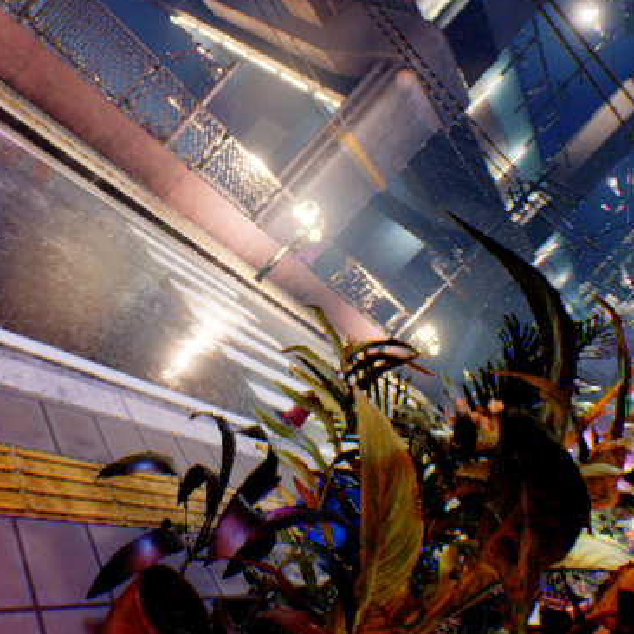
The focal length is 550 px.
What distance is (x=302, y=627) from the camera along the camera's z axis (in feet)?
5.20

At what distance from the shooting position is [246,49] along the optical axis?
2309cm

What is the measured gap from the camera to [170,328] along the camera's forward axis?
5.95 m

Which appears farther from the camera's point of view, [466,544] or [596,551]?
[596,551]

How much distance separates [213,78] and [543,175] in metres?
30.8

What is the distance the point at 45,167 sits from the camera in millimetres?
7301

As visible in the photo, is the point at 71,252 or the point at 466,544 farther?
the point at 71,252

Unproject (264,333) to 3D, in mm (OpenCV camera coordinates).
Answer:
(-1016, 245, 10174)

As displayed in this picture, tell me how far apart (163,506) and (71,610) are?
2.93ft

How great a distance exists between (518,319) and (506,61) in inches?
908

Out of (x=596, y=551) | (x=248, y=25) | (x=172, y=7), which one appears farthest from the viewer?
(x=172, y=7)

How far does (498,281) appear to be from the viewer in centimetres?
3082

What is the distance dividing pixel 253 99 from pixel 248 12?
13.6 meters

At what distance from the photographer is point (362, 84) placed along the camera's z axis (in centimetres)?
1760

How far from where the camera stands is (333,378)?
215 centimetres

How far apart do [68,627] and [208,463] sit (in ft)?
5.79

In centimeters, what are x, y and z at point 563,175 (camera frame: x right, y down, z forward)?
(1192, -721, 2899)

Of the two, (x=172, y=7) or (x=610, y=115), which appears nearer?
(x=172, y=7)

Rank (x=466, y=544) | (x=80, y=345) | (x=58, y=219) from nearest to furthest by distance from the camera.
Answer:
(x=466, y=544)
(x=80, y=345)
(x=58, y=219)

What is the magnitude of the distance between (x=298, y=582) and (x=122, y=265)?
4699 millimetres

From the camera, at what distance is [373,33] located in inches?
696

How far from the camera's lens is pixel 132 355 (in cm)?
451

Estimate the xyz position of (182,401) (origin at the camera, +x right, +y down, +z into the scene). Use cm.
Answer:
(-114, 68, 463)
